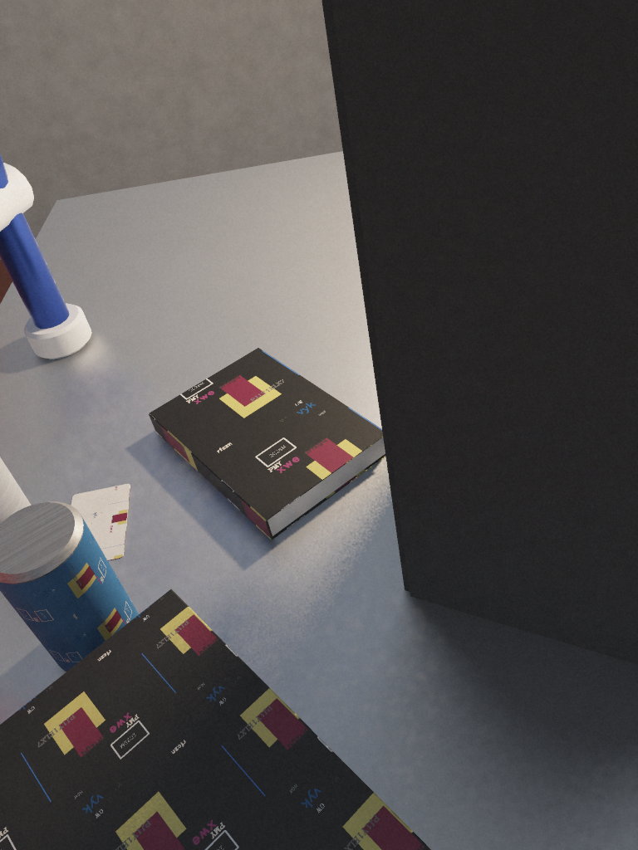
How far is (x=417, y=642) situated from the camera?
1.646ft

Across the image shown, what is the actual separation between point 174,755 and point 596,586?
0.264 metres

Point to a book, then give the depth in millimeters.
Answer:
(269, 439), 642 millimeters

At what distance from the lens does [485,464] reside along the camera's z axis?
402mm

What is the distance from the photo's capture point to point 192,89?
100.34 inches

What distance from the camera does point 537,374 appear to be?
1.133 ft

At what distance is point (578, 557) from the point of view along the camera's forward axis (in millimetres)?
420

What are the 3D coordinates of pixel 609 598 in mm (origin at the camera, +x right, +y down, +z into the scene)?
(174, 104, 433)

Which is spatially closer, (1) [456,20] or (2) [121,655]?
(1) [456,20]

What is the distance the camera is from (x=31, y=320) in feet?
2.768

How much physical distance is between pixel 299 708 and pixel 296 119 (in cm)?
257.9

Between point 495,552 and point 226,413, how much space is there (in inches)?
12.33

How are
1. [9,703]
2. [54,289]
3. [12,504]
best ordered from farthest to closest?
1. [54,289]
2. [12,504]
3. [9,703]

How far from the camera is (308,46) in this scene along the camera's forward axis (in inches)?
100.10

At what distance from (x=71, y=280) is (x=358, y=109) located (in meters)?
0.770

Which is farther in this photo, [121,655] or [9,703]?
[9,703]

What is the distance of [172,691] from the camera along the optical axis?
44.0 centimetres

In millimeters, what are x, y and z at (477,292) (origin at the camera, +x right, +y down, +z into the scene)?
(72, -60, 329)
